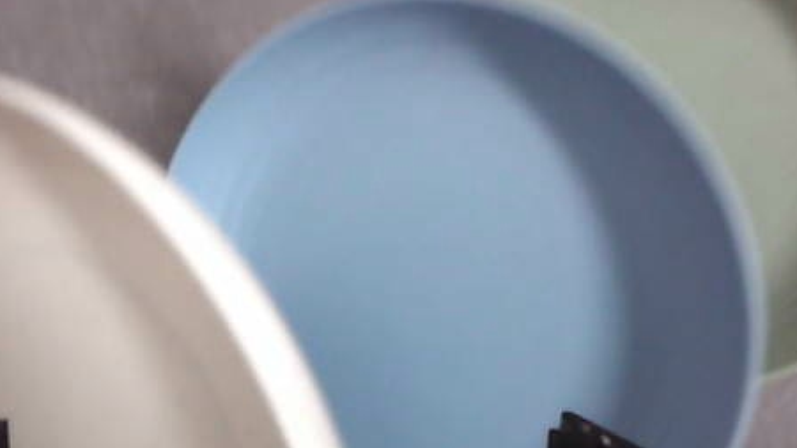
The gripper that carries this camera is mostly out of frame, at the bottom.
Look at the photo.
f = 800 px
jaw tip to the blue plate at (493, 234) distance	14.6 cm
the pale green plate at (721, 0) side relative to gripper (left/right)	right
camera-to-pale green plate at (721, 0) distance	32.3 cm
